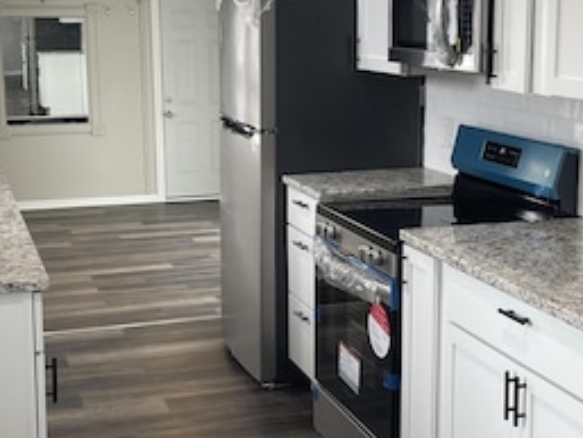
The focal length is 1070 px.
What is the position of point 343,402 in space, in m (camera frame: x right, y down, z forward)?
(0.19, 0.66, 3.86)

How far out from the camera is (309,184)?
4262 mm

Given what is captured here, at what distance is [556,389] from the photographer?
8.26 ft

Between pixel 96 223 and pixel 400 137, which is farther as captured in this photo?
pixel 96 223

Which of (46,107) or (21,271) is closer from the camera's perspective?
(21,271)

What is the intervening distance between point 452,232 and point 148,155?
6.60 metres

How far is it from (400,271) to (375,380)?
1.42ft

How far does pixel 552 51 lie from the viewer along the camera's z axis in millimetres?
3067

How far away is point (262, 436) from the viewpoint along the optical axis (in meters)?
4.15

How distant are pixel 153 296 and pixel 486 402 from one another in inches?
143

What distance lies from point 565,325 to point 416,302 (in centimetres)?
84

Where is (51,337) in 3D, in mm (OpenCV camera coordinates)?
(-1191, 586, 5449)

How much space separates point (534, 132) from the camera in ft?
12.3

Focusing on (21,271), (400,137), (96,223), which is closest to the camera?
(21,271)

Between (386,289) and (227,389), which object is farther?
(227,389)

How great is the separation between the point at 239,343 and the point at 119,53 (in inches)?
199

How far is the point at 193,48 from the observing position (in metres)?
9.49

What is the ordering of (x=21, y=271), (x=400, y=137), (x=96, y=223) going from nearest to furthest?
1. (x=21, y=271)
2. (x=400, y=137)
3. (x=96, y=223)

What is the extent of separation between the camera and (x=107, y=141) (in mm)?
9450

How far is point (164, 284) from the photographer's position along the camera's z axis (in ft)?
21.5

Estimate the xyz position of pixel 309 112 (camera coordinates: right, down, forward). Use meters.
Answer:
(0.08, -0.45, 4.47)

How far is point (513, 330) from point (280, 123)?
1.96 m

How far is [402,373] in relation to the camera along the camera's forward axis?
134 inches
